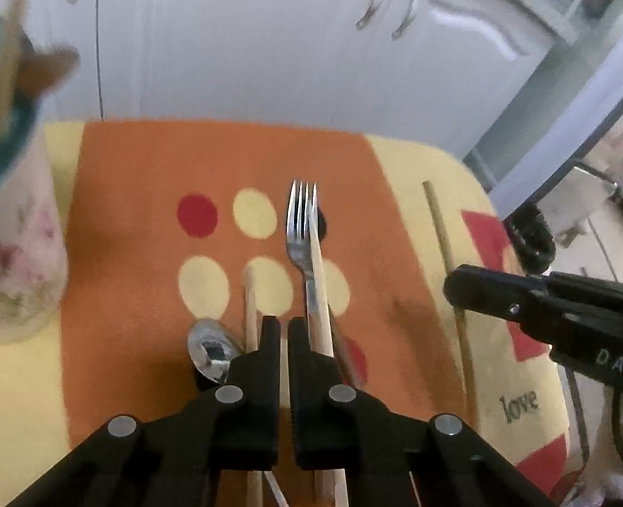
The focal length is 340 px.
From where the picture was taken, the point at (182, 26) is about 406 mm away.
The photo places the point at (215, 320) at a depth of 192 mm.
Relative to the camera, the point at (157, 394) sits at a depth of 159 mm.
Of the point at (248, 387) and the point at (150, 216), the shallower in depth is the point at (248, 387).
The point at (168, 427) is at a depth of 66 mm.
A string stretched from the point at (215, 320) to the point at (168, 427) would measure 128 mm.
